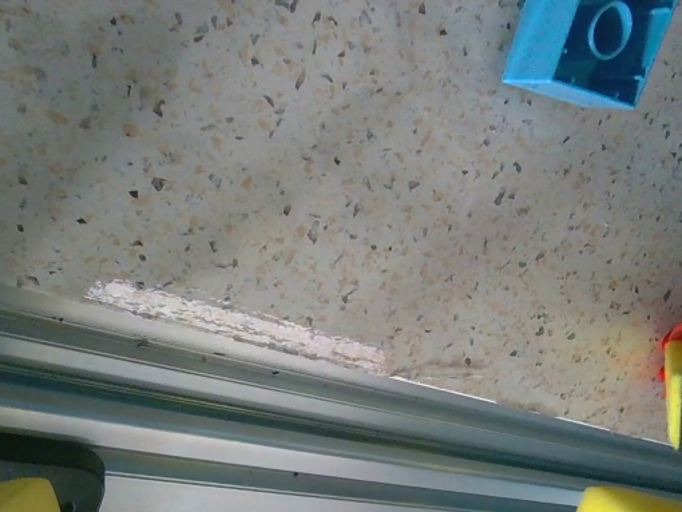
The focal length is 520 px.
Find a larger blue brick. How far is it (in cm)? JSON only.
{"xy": [582, 52], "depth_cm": 13.0}
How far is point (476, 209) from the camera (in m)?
0.163
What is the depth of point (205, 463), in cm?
17.1
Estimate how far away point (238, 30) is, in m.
0.122
